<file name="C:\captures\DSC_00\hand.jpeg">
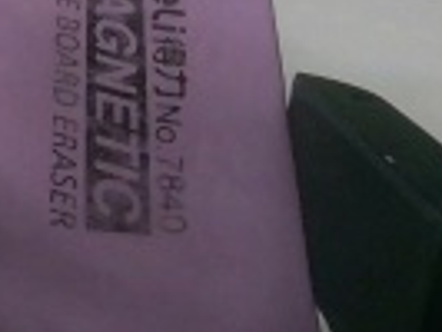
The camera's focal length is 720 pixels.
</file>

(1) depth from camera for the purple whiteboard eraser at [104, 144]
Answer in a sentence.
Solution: Measured from the camera, the purple whiteboard eraser at [104, 144] is 9.3 cm away.
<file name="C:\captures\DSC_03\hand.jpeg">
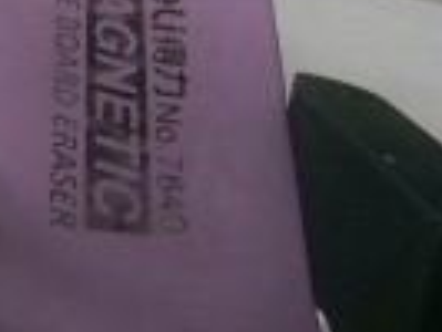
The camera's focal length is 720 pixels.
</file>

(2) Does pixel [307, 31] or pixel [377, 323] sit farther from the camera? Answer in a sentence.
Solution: Between pixel [307, 31] and pixel [377, 323], the greater distance from the camera belongs to pixel [307, 31].
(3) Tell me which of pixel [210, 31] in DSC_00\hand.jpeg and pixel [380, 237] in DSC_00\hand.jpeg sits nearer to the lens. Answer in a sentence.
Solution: Of the two, pixel [210, 31] in DSC_00\hand.jpeg and pixel [380, 237] in DSC_00\hand.jpeg, the one nearest the camera is pixel [380, 237] in DSC_00\hand.jpeg.
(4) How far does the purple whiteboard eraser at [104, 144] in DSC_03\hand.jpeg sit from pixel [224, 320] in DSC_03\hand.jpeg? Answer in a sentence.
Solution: Taking depth into account, pixel [224, 320] in DSC_03\hand.jpeg and the purple whiteboard eraser at [104, 144] in DSC_03\hand.jpeg are 2.6 cm apart.
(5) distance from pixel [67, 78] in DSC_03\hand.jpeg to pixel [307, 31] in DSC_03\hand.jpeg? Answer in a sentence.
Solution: Measured point to point, pixel [67, 78] in DSC_03\hand.jpeg and pixel [307, 31] in DSC_03\hand.jpeg are 15.3 cm apart.
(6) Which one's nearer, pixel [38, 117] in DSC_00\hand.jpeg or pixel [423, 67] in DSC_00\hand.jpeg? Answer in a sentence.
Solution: Of pixel [423, 67] in DSC_00\hand.jpeg and pixel [38, 117] in DSC_00\hand.jpeg, the one nearer the lens is pixel [38, 117] in DSC_00\hand.jpeg.
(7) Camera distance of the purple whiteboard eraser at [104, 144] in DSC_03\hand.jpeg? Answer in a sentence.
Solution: The purple whiteboard eraser at [104, 144] in DSC_03\hand.jpeg appears at a camera distance of 9.3 cm.
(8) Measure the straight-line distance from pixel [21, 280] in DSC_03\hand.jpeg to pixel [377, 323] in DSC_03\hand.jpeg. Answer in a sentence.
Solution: Pixel [21, 280] in DSC_03\hand.jpeg and pixel [377, 323] in DSC_03\hand.jpeg are 3.9 cm apart.
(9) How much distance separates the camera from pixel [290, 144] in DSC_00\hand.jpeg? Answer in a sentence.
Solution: The depth at pixel [290, 144] in DSC_00\hand.jpeg is 10.2 cm.
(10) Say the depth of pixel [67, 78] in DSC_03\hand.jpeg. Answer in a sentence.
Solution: Pixel [67, 78] in DSC_03\hand.jpeg appears at a camera distance of 9.5 cm.
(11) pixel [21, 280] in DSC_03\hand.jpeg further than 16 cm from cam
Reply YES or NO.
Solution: NO.
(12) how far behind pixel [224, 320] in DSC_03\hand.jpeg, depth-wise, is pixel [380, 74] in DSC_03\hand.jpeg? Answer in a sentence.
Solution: Along the viewing axis, pixel [380, 74] in DSC_03\hand.jpeg lies beyond pixel [224, 320] in DSC_03\hand.jpeg by 13.9 cm.
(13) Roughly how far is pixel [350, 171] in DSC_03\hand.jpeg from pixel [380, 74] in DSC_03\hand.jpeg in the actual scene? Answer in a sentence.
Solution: The distance separating pixel [350, 171] in DSC_03\hand.jpeg and pixel [380, 74] in DSC_03\hand.jpeg is roughly 14.6 cm.
